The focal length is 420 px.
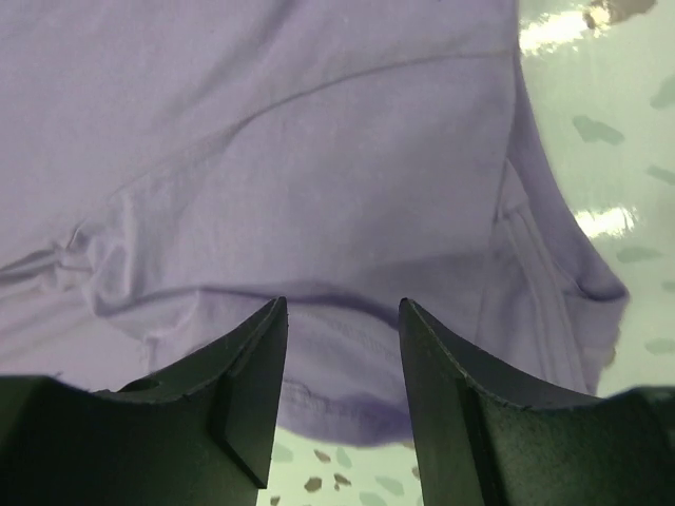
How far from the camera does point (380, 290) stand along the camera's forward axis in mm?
189

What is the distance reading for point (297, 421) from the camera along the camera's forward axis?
0.21 metres

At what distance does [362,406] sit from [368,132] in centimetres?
12.6

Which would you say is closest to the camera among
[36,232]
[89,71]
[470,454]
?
[470,454]

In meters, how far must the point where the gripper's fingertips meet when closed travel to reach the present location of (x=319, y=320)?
0.05

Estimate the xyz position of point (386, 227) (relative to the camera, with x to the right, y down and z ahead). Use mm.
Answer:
(18, -14, 180)

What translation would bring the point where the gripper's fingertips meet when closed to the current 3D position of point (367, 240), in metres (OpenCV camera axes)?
(0.011, -0.026, 0.035)

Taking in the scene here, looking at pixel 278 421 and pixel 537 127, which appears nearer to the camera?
pixel 537 127

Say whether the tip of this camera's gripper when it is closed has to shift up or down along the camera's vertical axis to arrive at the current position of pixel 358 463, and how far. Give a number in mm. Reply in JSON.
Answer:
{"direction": "down", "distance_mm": 93}

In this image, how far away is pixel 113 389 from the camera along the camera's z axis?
256 millimetres

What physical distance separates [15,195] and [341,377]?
0.676ft

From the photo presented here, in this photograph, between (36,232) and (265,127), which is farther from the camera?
(36,232)

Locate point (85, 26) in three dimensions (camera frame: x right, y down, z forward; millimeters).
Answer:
(-119, -106, 187)

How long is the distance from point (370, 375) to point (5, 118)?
8.94 inches

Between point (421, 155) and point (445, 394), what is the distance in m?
0.11

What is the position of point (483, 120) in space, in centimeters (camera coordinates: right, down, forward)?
(5.0, -5.1, 15.1)

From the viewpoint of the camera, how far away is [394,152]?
0.17 meters

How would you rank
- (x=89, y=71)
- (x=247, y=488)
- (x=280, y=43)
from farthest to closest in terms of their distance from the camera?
1. (x=89, y=71)
2. (x=280, y=43)
3. (x=247, y=488)

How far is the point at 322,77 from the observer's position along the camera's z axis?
0.17 m

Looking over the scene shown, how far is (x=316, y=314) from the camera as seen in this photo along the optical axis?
193 mm

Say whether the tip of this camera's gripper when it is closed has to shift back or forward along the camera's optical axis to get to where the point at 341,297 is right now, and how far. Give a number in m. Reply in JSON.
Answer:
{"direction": "forward", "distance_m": 0.044}

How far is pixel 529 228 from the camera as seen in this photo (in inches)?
6.27

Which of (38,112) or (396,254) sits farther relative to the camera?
(38,112)

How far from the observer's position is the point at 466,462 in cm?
6.7

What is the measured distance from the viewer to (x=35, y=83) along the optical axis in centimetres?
20.2

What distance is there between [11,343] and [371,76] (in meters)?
0.28

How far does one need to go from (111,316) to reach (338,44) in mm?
174
